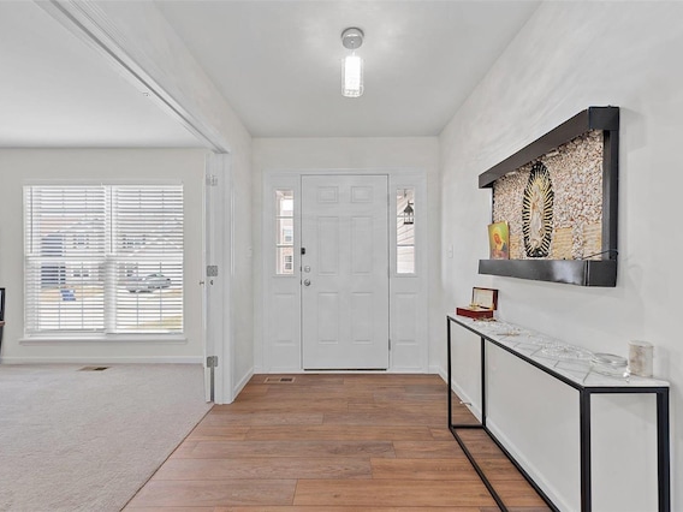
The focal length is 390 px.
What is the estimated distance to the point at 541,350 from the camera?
169cm

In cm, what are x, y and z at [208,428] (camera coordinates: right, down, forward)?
(-94, 121, 274)

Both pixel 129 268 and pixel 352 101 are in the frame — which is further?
pixel 129 268

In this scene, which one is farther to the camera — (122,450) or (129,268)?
(129,268)

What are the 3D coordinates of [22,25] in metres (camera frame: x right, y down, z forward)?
(-1.78, -1.28, 2.16)

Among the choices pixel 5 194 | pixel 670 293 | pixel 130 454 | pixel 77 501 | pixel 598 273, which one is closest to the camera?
pixel 670 293

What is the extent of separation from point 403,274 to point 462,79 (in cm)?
194

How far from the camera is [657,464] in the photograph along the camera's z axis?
126 cm

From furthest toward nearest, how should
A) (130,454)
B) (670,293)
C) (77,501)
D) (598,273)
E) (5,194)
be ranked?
(5,194), (130,454), (77,501), (598,273), (670,293)

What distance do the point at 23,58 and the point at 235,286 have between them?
209 cm

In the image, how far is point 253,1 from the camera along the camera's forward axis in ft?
6.38

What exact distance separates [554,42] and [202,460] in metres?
2.92

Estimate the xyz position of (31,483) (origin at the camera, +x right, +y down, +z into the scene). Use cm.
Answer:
(-165, 121, 206)

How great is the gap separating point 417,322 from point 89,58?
3.50 m

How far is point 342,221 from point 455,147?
132 centimetres

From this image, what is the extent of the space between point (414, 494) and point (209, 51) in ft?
9.05

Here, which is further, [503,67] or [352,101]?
[352,101]

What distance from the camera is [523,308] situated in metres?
2.23

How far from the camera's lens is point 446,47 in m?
2.37

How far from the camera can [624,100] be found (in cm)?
141

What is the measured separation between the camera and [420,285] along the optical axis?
13.4 feet

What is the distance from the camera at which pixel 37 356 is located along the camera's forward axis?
14.7ft

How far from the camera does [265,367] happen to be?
4.03 meters
